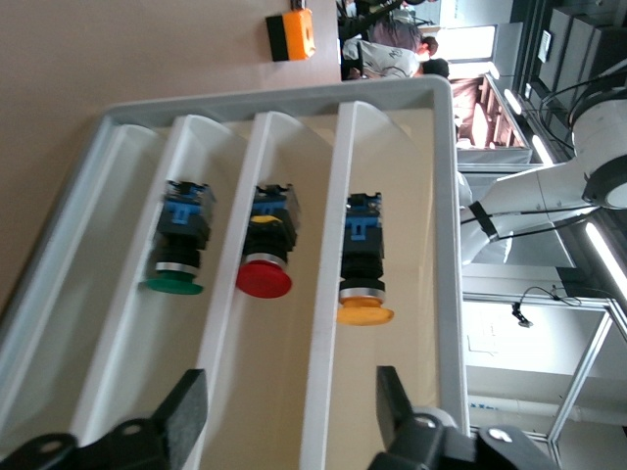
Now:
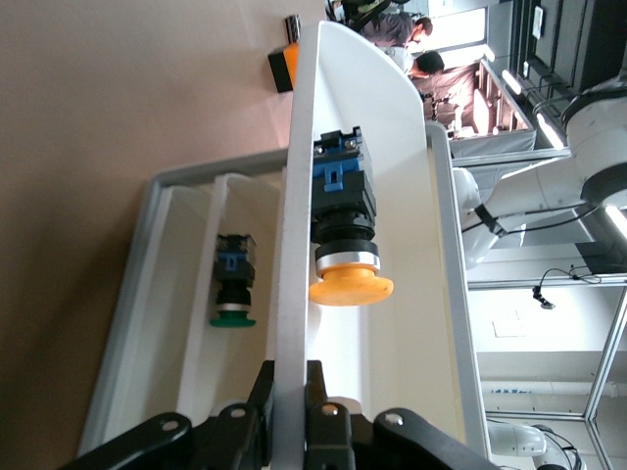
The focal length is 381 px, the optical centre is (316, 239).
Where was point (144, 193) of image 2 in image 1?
[90, 127]
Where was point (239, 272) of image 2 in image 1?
[190, 227]
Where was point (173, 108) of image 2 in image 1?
[143, 41]
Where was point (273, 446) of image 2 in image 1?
moved
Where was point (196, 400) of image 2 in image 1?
[112, 375]
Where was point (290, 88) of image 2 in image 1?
[286, 59]
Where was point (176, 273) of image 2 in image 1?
[117, 224]
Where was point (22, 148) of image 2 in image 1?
out of view
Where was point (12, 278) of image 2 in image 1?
out of view
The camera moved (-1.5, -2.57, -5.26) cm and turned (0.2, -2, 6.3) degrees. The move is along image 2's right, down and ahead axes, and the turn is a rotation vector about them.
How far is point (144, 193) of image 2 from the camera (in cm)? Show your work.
In image 1: (90, 127)
Lens distortion: small
Corrected for the turn = (90, 127) rotated by (-0.2, 2, -6.3) degrees = (97, 155)
Disparity in x = 97 − 144 = -47 px
Pixels from centre = 97 − 316 = -219 px
Depth = (focal length × move right − pixels from centre × move ahead) ÷ disparity = (381 × (-1.5) − (-219) × (-5.26)) ÷ (-47) = (-571.5 − 1151.94) ÷ (-47) = -1723.44 ÷ (-47) = 36.7 cm
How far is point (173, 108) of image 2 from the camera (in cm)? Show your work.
In image 1: (143, 41)
Lens distortion: small
Corrected for the turn = (143, 41) rotated by (-0.2, 2, -6.3) degrees = (139, 65)
Disparity in y = 65 − 108 = -43 px
Pixels from centre = 65 − 239 = -174 px
Depth = (focal length × move down − pixels from centre × move ahead) ÷ disparity = (381 × (-2.57) − (-174) × (-5.26)) ÷ (-43) = (-979.17 − 915.24) ÷ (-43) = -1894.41 ÷ (-43) = 44.1 cm
